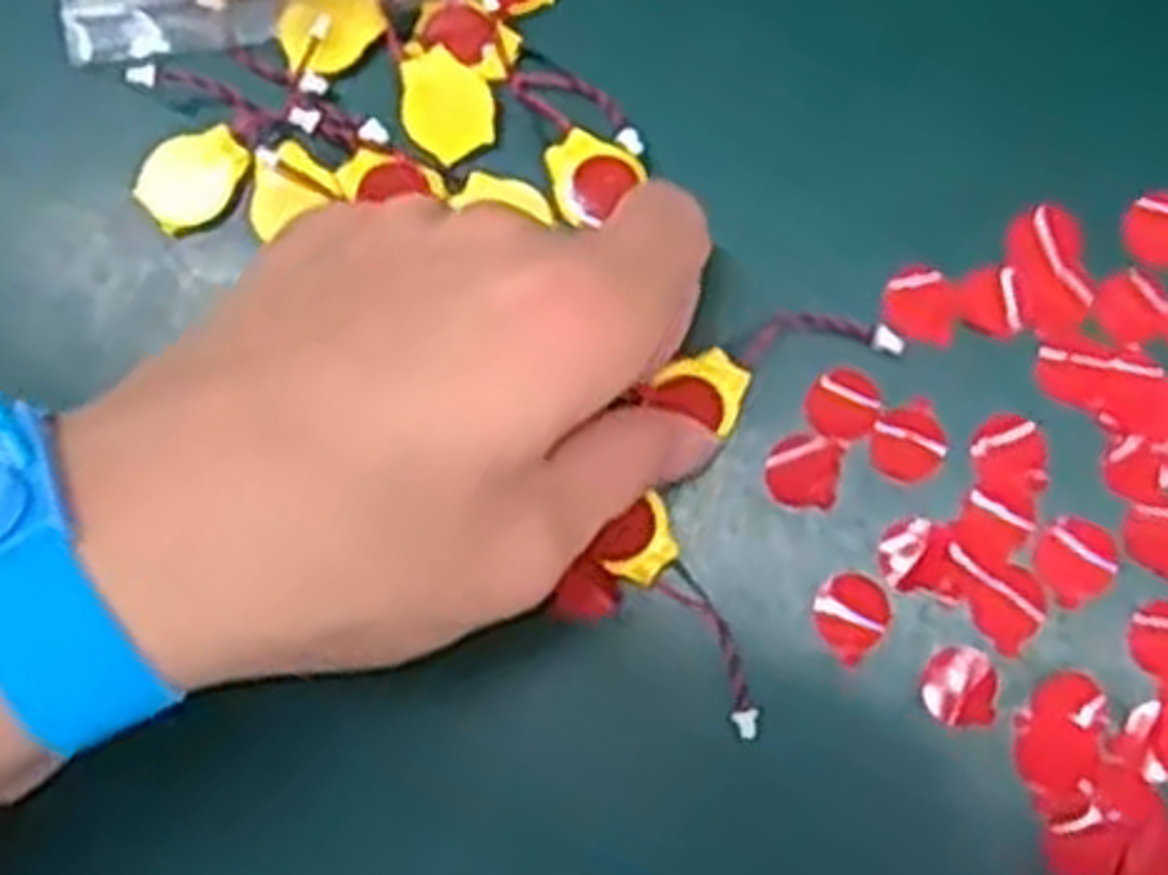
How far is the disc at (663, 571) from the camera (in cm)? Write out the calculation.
Edge pixels: (609, 530), (758, 735)
Actual size ≈ 5.3 cm
Apparent size = √((758 − 609)² + (735 − 530)²) = 253 px
Focal length ≈ 1670 px
Distance = focal length × actual size / apparent size = 1670 × 5.3 / 253 = 35.0 cm
